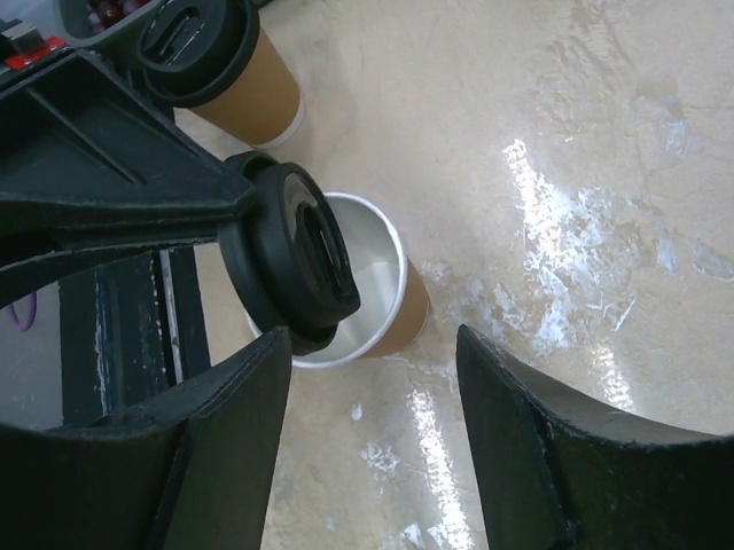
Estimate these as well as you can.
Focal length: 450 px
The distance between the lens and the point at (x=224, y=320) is 35 centimetres.
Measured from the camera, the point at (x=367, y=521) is 28 centimetres away.
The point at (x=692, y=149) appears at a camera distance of 25 centimetres.
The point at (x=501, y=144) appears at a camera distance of 30 centimetres.
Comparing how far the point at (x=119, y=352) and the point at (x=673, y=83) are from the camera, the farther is the point at (x=119, y=352).
